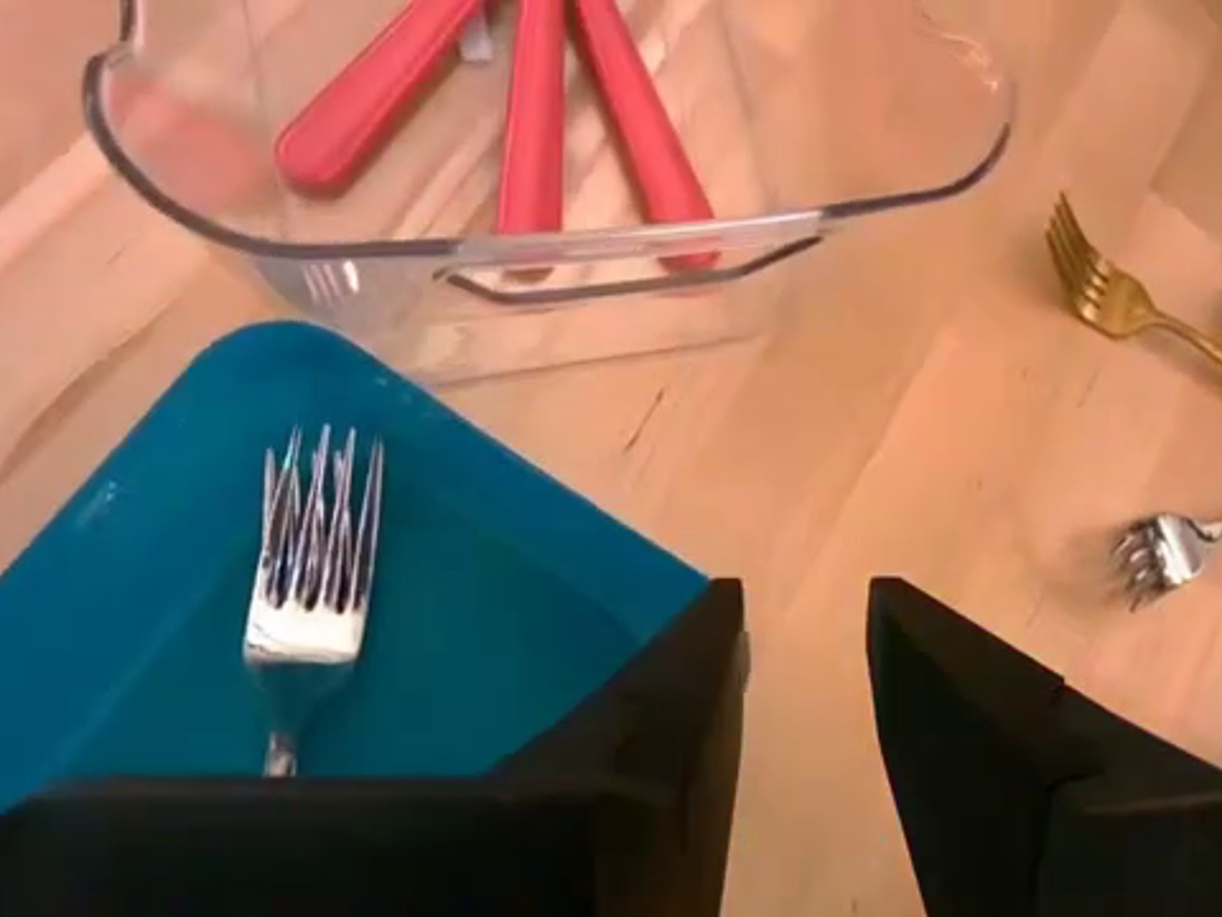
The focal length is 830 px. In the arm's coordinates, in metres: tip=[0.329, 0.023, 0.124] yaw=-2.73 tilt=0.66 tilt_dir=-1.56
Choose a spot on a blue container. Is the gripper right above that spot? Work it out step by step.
Blue container: pixel (57, 689)
Spot straight below the gripper: (626, 645)
Error right in the picture ≈ -0.127 m
Error up in the picture ≈ -0.012 m
Picture right, in the arm's axes = (cos(yaw), sin(yaw)) = (cos(-2.73), sin(-2.73)) = (-0.916, -0.400)
Picture up, in the arm's axes = (-sin(yaw), cos(yaw)) = (0.400, -0.916)
Move = error right * picture right + error up * picture up = -0.127 * (-0.916, -0.400) + (-0.012) * (0.400, -0.916) = (0.112, 0.062) m
Target = tip + move = (0.329, 0.023) + (0.112, 0.062) = (0.441, 0.085) m
Distance to move = sqrt(0.112^2 + 0.062^2) = 0.128 m
Lined up (within 0.02 m)? 0.128 >= 0.02, so no
